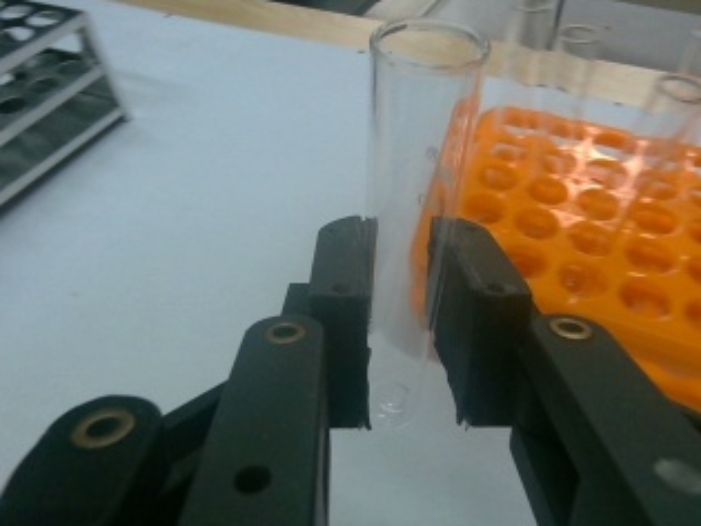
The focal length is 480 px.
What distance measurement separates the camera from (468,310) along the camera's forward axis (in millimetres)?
81

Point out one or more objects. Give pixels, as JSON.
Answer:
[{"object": "clear test tube", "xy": [417, 197]}]

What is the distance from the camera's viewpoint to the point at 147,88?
0.370m

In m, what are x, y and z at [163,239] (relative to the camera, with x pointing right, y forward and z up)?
(-0.102, 0.267, 0.013)

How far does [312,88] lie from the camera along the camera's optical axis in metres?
0.362

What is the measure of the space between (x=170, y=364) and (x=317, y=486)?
0.607ft

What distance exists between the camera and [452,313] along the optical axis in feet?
0.288

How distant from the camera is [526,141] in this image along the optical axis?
0.233 meters

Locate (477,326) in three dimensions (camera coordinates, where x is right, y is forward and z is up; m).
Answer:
(0.021, 0.080, -0.011)

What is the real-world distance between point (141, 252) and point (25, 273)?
59 mm

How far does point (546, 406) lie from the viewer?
68 mm

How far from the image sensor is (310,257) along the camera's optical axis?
0.254m

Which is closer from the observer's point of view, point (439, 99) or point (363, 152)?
point (439, 99)

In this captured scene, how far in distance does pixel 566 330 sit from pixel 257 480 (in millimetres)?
52

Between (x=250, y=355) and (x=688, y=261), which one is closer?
(x=250, y=355)

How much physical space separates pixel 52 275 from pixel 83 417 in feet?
0.748

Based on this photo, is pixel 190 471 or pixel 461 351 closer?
pixel 190 471

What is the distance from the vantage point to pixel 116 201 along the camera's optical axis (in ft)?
0.947
